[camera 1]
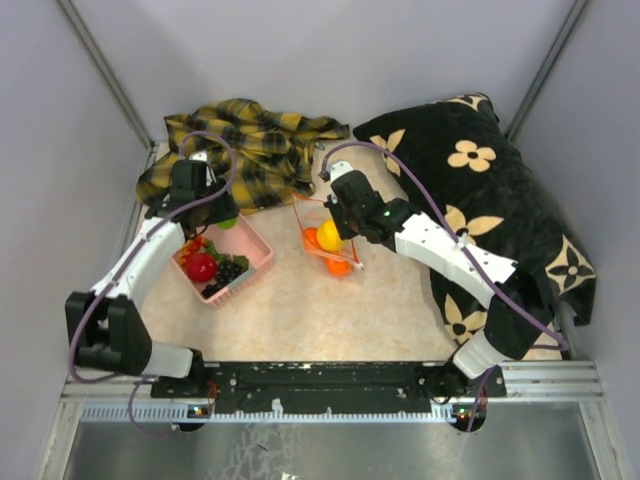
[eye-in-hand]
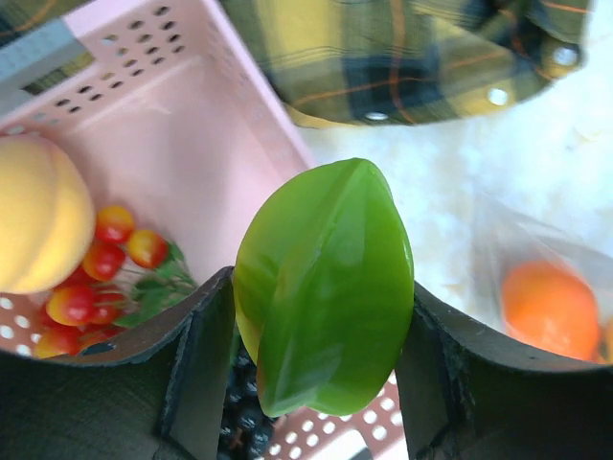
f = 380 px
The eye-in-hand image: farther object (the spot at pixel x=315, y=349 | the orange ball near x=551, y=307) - The orange ball near x=551, y=307.
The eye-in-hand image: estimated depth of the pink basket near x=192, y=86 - 0.26 metres.
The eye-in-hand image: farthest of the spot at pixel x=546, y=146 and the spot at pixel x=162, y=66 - The spot at pixel x=546, y=146.
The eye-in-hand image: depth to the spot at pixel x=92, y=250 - 0.23 metres.
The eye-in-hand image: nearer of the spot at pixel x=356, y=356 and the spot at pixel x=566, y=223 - The spot at pixel x=356, y=356.
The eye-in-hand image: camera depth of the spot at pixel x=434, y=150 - 0.30 metres.
